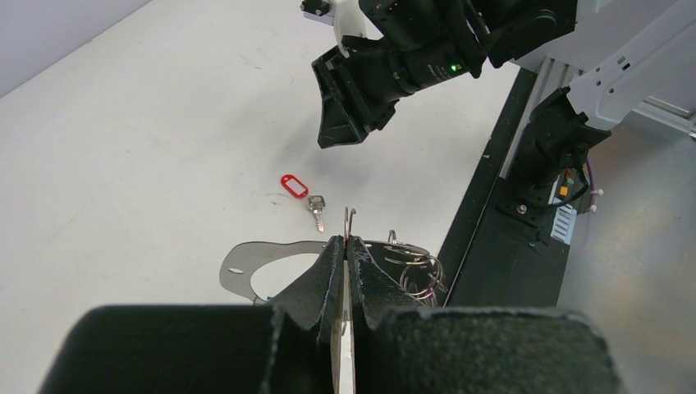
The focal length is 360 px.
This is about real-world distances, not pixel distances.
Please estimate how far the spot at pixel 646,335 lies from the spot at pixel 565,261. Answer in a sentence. The spot at pixel 646,335 and the spot at pixel 565,261 sit about 12.8 cm from each other.
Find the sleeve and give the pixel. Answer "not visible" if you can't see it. not visible
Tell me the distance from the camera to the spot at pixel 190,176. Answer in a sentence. The spot at pixel 190,176 has a depth from the camera of 51.7 cm.
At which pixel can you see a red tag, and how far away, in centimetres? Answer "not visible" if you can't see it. 294,185, 52.1 cm
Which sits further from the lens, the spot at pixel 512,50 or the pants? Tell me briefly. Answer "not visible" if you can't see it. not visible
